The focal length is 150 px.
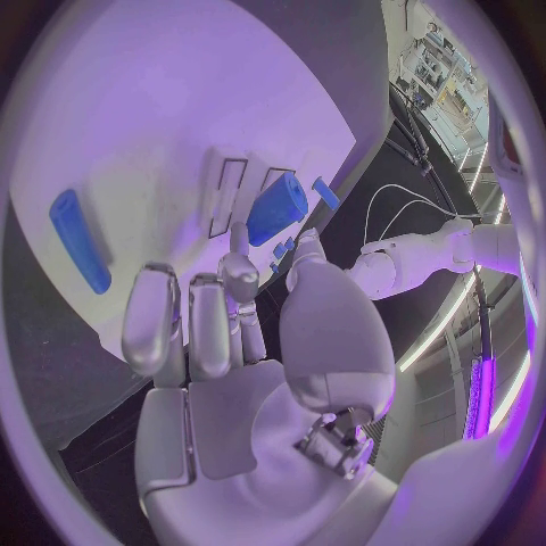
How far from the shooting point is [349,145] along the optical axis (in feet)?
0.70

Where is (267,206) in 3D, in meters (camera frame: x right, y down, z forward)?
(0.000, -0.041, 0.115)

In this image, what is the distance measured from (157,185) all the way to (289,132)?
4.24 inches

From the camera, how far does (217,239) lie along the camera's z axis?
0.478 feet

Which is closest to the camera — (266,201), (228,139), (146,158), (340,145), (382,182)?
(146,158)

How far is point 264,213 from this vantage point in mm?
118

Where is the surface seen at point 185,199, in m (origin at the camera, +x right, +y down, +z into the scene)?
(-0.053, -0.038, 0.089)

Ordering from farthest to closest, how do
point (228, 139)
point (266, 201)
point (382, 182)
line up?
1. point (382, 182)
2. point (266, 201)
3. point (228, 139)

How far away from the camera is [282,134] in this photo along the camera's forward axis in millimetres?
109

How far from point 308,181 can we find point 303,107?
4.19 inches

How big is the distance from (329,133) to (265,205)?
0.13 meters

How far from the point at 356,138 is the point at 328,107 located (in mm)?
156

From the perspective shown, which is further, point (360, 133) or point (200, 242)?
point (360, 133)

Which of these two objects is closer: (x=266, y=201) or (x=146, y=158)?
(x=146, y=158)

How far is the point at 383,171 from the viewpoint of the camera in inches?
18.29

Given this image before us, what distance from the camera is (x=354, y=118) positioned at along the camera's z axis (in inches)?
6.42

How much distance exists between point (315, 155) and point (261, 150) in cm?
9.6

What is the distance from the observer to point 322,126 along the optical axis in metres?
0.13

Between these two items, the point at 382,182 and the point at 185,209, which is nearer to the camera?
the point at 185,209

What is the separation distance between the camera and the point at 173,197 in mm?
80

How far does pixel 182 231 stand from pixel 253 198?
2.28 inches

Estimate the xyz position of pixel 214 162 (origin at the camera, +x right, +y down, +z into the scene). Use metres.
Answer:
(-0.032, -0.054, 0.082)

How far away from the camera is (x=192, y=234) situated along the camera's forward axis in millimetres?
115
